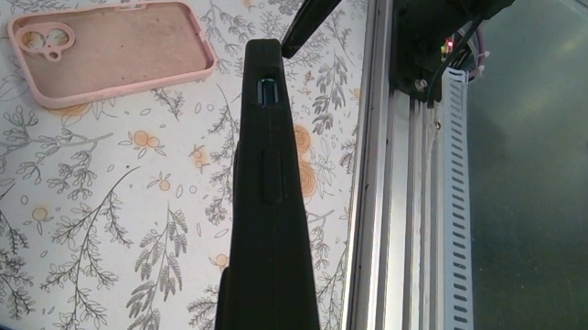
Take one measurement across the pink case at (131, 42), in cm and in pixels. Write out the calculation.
Physical size ≈ 15.3 cm
Edges: (21, 65), (201, 28)
Apparent size = √((201 − 21)² + (65 − 28)²) = 184 px
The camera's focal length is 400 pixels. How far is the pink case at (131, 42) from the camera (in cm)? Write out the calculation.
Distance = focal length × physical size ÷ apparent size = 400 × 15.3 ÷ 184 = 33.3 cm
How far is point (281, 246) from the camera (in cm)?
7.2
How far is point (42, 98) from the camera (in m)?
0.28
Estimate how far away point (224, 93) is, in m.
0.36
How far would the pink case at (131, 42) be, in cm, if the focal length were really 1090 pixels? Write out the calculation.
Distance = focal length × physical size ÷ apparent size = 1090 × 15.3 ÷ 184 = 90.6 cm
